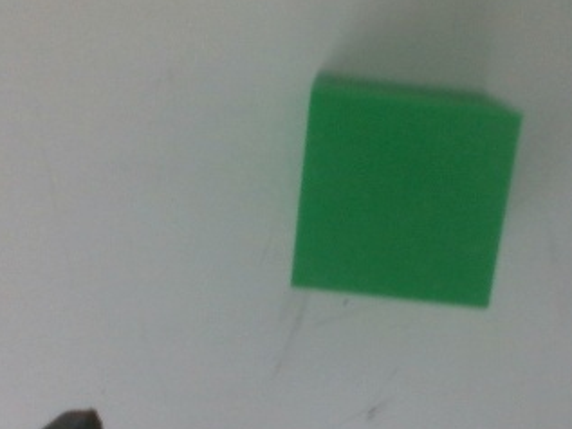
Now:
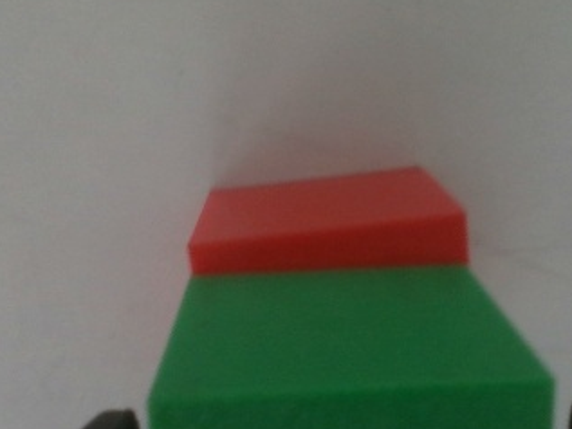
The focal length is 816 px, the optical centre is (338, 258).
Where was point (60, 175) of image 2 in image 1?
out of view
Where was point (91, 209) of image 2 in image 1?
out of view
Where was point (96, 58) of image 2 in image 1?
out of view
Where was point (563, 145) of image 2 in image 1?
out of view
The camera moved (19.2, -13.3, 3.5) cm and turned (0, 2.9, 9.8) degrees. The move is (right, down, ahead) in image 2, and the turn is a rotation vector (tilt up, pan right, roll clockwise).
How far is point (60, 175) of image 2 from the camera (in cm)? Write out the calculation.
Same point in image 1: out of view, so can't triangulate
Estimated depth ≈ 18.3 cm
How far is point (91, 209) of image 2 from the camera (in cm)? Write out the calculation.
Same point in image 1: out of view, so can't triangulate
Estimated depth ≈ 18.6 cm
